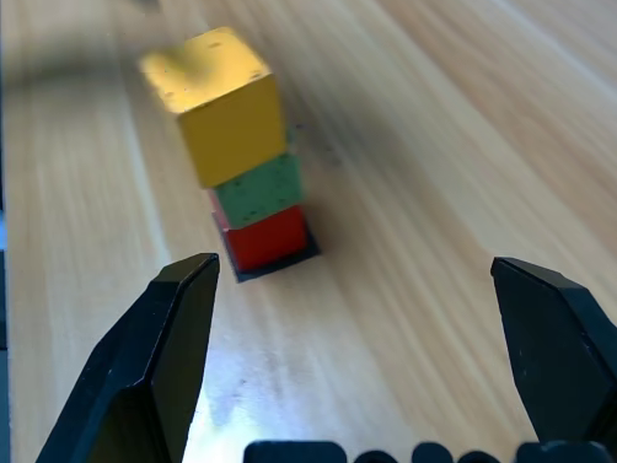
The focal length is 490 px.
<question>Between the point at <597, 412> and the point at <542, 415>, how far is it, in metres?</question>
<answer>Roughly 0.020 m.</answer>
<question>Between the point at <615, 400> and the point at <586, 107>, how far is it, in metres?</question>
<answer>Roughly 0.287 m.</answer>
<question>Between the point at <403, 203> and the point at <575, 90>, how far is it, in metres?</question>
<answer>Roughly 0.152 m.</answer>
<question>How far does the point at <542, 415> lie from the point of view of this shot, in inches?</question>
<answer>Roughly 3.9 in.</answer>
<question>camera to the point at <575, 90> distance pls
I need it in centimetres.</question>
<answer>The point at <575, 90> sits about 32.2 cm away.</answer>
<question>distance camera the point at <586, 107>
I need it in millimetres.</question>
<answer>Its depth is about 310 mm.</answer>
